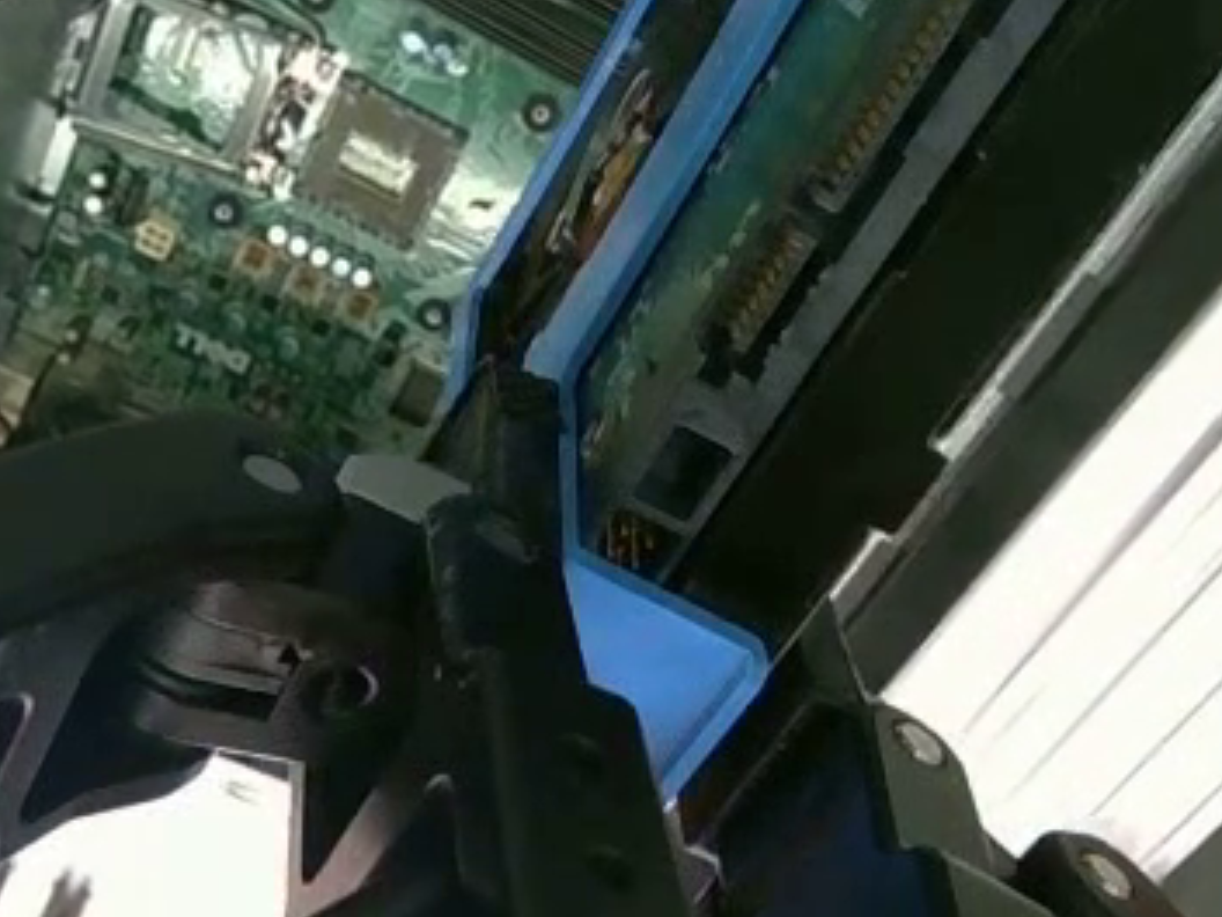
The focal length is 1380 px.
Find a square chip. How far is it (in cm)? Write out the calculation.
Location: (380, 168)
Edge pixels: (320, 133), (438, 192)
Size in pixels = sqrt((438 - 320)^2 + (192 - 133)^2) = 132 px
Actual size: about 4.0 cm
Depth = focal length * actual size / size in pixels = 1380 * 4.0 / 132 = 41.8 cm
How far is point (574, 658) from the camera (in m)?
0.103
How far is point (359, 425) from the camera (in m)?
0.483
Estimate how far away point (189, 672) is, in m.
0.109
